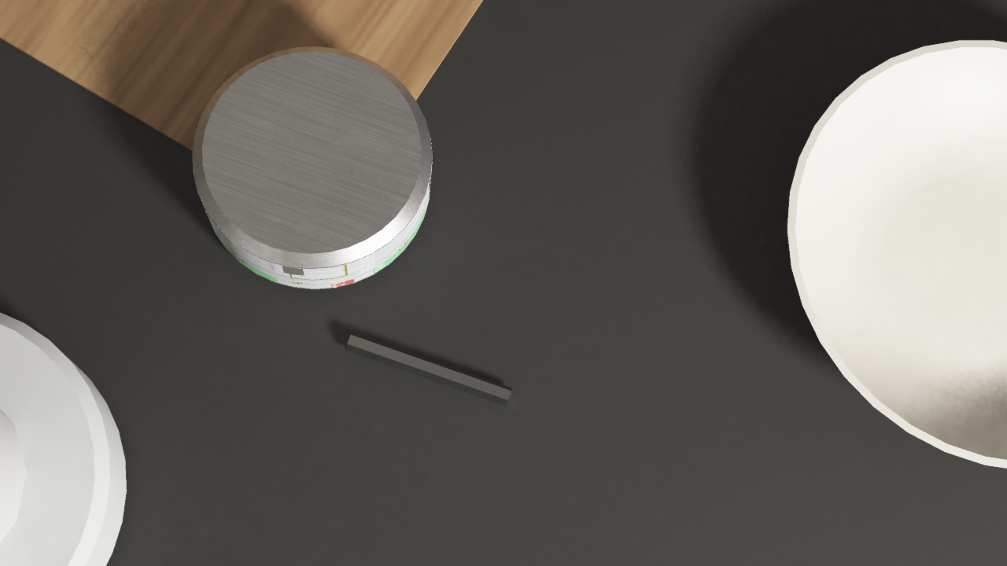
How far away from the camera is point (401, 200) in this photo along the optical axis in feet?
1.470

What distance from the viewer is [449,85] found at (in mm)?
502

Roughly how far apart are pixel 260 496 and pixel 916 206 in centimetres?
27.4

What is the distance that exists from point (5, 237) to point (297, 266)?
0.382 feet

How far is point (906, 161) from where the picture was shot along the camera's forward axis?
19.81 inches

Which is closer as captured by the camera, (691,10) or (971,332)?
(971,332)

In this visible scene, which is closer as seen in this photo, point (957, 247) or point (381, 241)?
point (381, 241)

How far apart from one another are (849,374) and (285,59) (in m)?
0.231

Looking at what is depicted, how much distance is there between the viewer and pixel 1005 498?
474mm

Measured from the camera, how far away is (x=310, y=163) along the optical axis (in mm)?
449

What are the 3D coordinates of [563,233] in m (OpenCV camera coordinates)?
(0.023, -0.019, 0.489)

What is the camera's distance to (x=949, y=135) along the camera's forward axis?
1.660 feet

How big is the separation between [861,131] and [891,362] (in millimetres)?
90

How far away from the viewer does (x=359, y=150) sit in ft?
1.483

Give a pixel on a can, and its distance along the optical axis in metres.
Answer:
(313, 167), 0.449 metres

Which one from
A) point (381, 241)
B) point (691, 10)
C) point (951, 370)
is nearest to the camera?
point (381, 241)

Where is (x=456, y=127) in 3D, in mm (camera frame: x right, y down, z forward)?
(-18, -61, 497)

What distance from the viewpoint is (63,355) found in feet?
1.404
